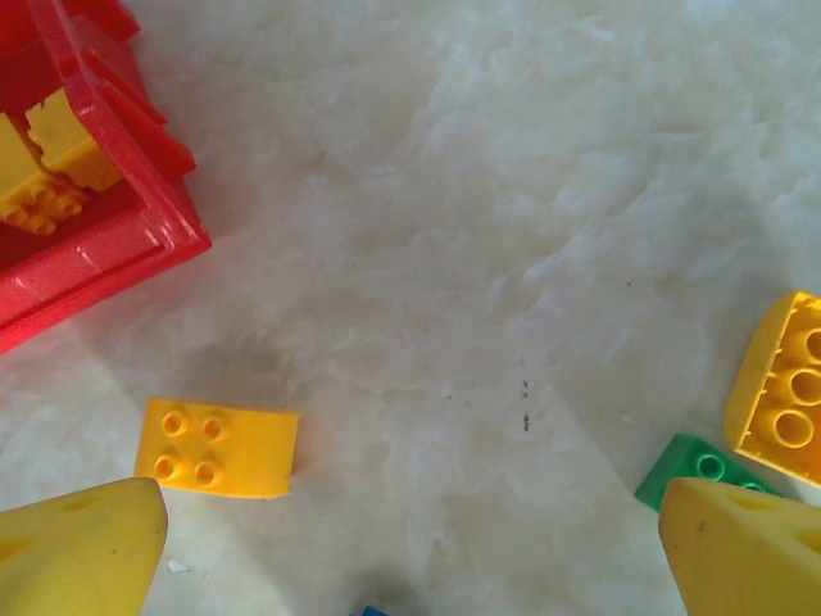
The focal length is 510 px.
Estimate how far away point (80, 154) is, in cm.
22.5
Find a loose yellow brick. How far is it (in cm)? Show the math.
Pixel: (218, 447)
Edge pixels: (140, 442), (293, 458)
Apparent size = sqrt((293 - 140)^2 + (458 - 442)^2) = 154 px
Real size: about 5.9 cm
Distance = focal length * real size / apparent size = 510 * 5.9 / 154 = 19.5 cm
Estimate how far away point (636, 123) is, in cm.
22.5
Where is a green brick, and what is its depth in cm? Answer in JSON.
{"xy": [693, 465], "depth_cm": 17.9}
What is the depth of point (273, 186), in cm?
24.3
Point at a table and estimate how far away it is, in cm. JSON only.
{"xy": [513, 257], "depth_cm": 22.2}
